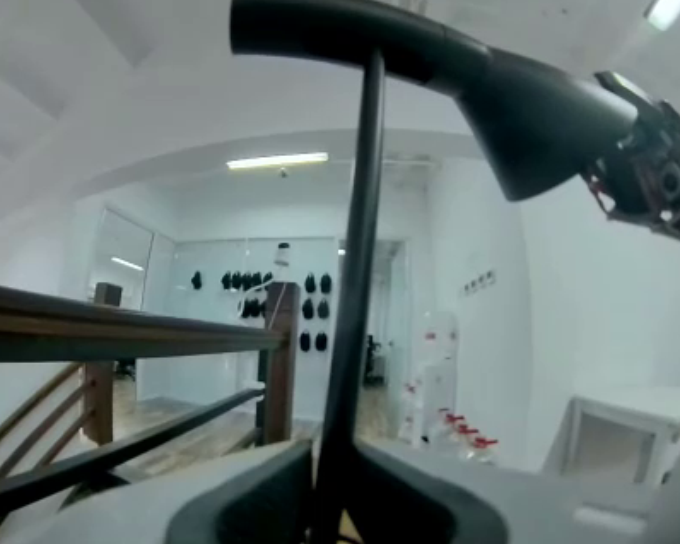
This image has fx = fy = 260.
Checking: how far is the point at (x=356, y=276) from my camera right now? I need it in centimetres. Tell me briefly.
Estimated at 10 cm.
Which one's further back, the point at (x=427, y=354) or the point at (x=383, y=245)? Answer in a sentence.
It would be the point at (x=383, y=245).
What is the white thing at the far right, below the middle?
It is a white table.
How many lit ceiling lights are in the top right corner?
Just one.
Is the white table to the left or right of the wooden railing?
Right
which is deeper the point at (x=192, y=384) or the point at (x=195, y=147)
Answer in a sentence.
That's the point at (x=192, y=384).
